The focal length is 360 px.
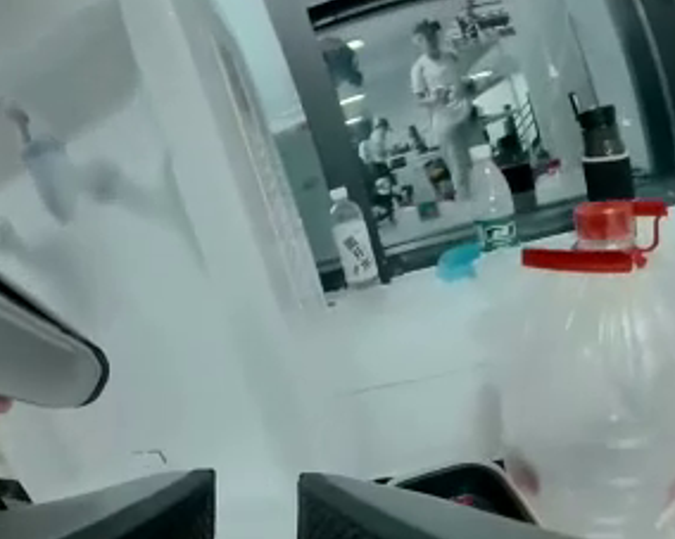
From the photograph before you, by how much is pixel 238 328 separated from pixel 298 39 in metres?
0.75

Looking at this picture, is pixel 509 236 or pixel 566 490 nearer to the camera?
pixel 566 490

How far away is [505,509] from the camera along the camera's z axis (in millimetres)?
402

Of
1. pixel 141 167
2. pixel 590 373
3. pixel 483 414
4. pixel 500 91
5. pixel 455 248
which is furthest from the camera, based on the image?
pixel 500 91

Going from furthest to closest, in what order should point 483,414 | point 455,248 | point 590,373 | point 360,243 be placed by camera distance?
point 455,248
point 360,243
point 483,414
point 590,373

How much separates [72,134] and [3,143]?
0.06 meters

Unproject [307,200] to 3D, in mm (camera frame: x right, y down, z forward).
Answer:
(-65, -157, 807)

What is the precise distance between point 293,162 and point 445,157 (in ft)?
1.47

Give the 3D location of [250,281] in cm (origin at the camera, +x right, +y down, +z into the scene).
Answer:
(-4.5, 0.6, 18.2)

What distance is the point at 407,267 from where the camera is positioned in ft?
2.79

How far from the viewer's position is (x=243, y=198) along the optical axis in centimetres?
18.2

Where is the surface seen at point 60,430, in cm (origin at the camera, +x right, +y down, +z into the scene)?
(-23.6, 14.0, 23.1)

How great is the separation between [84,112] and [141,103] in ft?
0.12

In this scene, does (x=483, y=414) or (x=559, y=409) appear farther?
(x=483, y=414)

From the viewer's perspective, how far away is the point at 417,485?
1.553 feet

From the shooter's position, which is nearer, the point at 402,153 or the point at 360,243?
the point at 360,243

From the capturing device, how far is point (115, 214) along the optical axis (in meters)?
0.19

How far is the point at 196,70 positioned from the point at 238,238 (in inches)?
3.58

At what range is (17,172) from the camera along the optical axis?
0.18 metres

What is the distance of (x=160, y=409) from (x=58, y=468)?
143 millimetres

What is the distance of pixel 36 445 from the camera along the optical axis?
22.2 cm

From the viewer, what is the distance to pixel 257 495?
215 millimetres

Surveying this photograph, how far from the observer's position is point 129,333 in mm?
213
